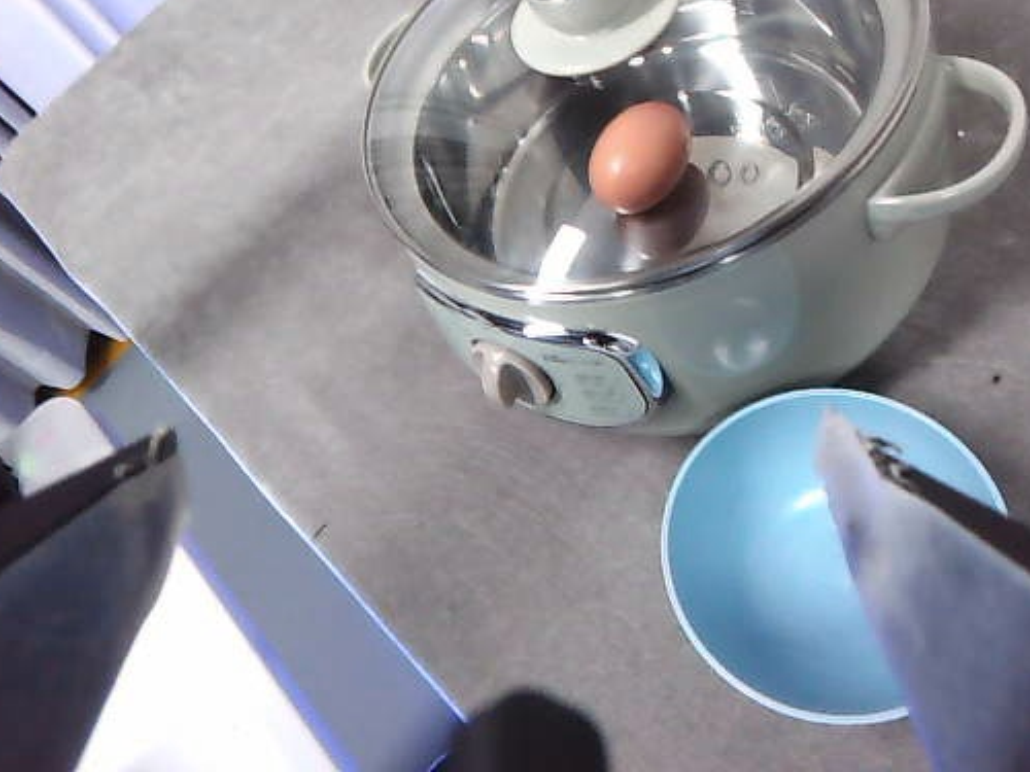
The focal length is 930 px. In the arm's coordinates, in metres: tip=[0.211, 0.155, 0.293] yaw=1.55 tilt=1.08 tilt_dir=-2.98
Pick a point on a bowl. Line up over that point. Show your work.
Bowl: at (806, 556)
Where the gripper would land: below the picture
Error right in the picture: about 0.036 m
Error up in the picture: about 0.086 m
Picture right, in the arm's axes = (cos(yaw), sin(yaw)) = (cos(1.55), sin(1.55)) = (0.021, 1.000)
Picture up, in the arm's axes = (-sin(yaw), cos(yaw)) = (-1.000, 0.021)
Move = error right * picture right + error up * picture up = 0.036 * (0.021, 1.000) + 0.086 * (-1.000, 0.021) = (-0.085, 0.038) m
Goal = tip + move = (0.211, 0.155) + (-0.085, 0.038) = (0.126, 0.193) m
Length of the move = sqrt((-0.085)^2 + 0.038^2) = 0.093 m
Lined up before the move (within 0.02 m)? 0.093 >= 0.02, so no
